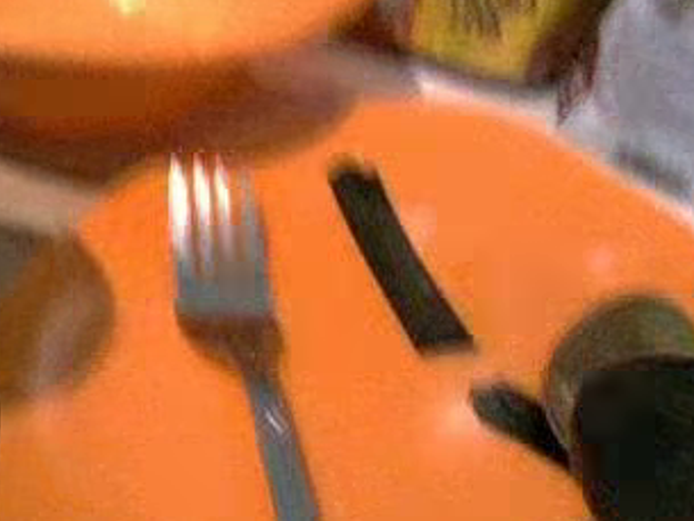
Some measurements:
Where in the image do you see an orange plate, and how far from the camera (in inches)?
449,469, 8.3 inches
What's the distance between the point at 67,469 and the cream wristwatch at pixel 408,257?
not found
